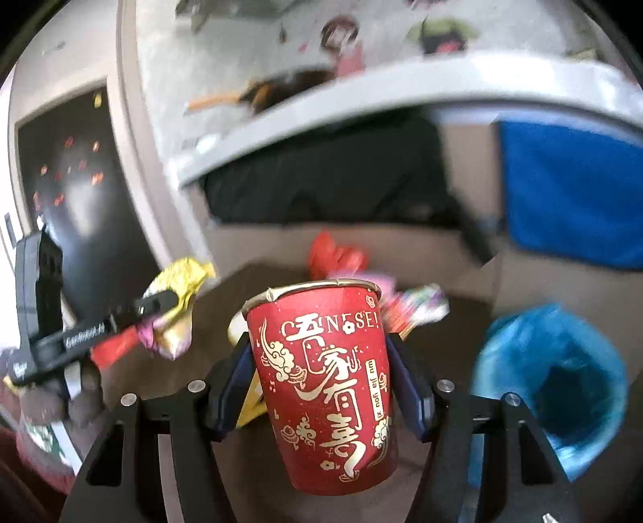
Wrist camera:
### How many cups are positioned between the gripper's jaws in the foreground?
There is one cup between the jaws.

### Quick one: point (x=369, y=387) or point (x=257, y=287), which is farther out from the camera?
Point (x=257, y=287).

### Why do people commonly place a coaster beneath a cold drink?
A coaster protects the surface of the table from moisture and water rings.

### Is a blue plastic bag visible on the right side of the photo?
Yes, it is visible.

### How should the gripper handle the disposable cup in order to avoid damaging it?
It should close slowly and apply only light pressure to the sides so that the cup is not crushed.

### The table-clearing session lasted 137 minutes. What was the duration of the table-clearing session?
The session lasted 137 minutes.

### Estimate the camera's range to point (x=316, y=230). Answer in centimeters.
49.5 cm.

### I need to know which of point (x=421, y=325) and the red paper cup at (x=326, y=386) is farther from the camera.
Point (x=421, y=325).

